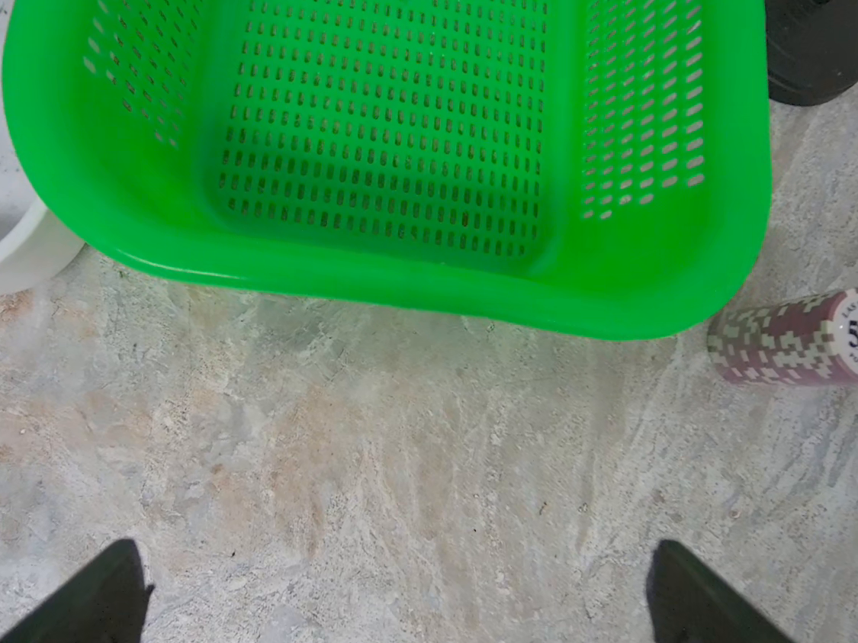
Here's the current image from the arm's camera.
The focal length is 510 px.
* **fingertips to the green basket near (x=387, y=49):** 25 centimetres
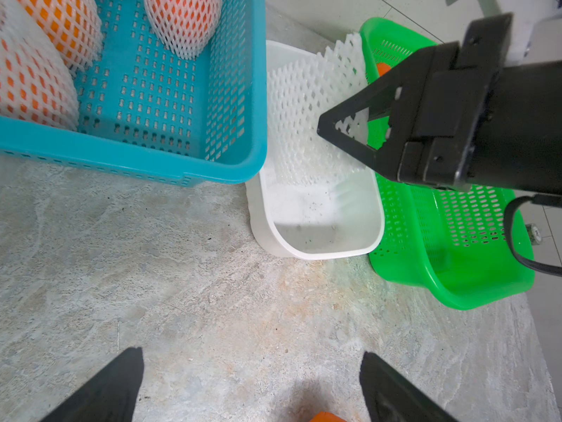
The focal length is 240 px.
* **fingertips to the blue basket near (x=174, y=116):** 26 centimetres
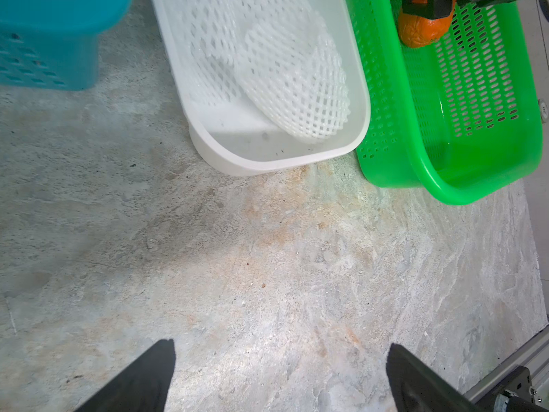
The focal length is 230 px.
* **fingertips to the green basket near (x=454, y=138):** 41 centimetres
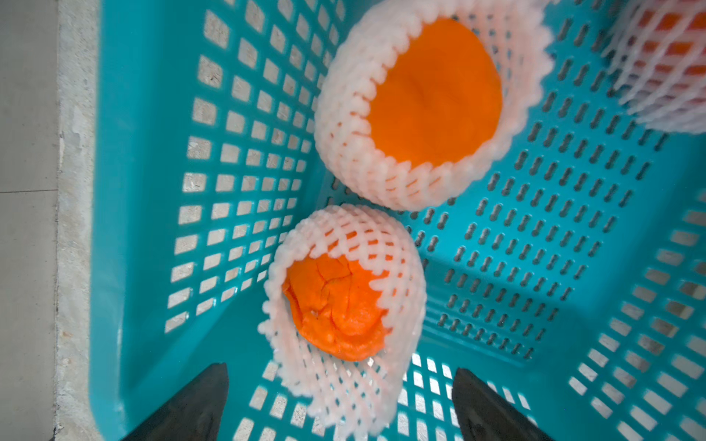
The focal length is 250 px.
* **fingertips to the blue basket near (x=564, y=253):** 15 centimetres
